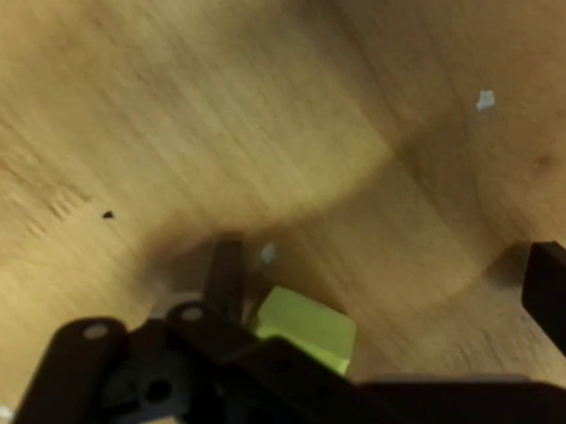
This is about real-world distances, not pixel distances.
The distance separating the point at [388, 261] and the point at [255, 179] is roughly 4.8 centimetres.
Along the camera's viewing axis, the point at [14, 209] is 16.2 centimetres out.
In camera coordinates, the point at [388, 261] has a depth of 16.3 centimetres.
The point at [61, 27] lies at a distance from the point at [60, 77] of about 1.4 centimetres.
The image puts the point at [255, 179] at a depth of 15.7 centimetres.
Seen from the camera, the point at [430, 318] lies at a depth of 16.7 centimetres.
In camera coordinates, the point at [61, 27] has a depth of 14.9 centimetres.
Looking through the camera, the point at [187, 84] is about 15.1 centimetres away.
